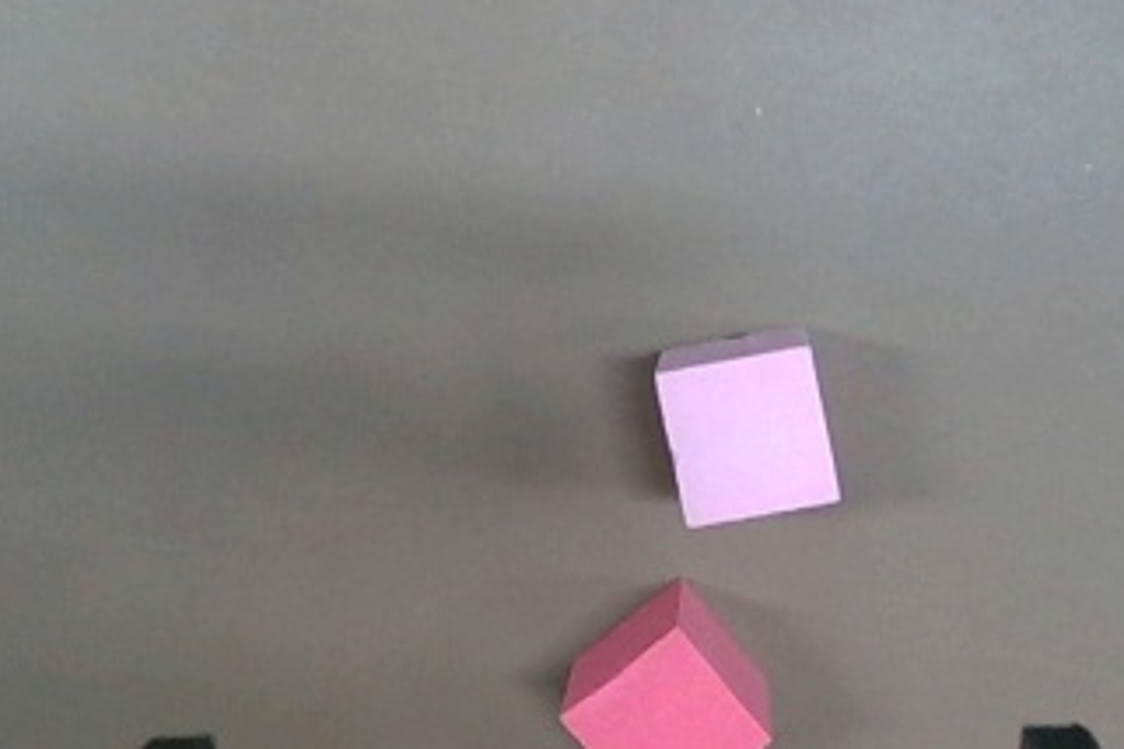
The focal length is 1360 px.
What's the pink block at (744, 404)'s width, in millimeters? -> 59mm wide.
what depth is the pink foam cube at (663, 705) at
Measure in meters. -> The pink foam cube at (663, 705) sits about 0.517m away.
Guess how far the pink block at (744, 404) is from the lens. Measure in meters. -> It's about 0.508m away.
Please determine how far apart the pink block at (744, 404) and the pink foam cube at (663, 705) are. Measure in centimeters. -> It comes to 12.1cm.
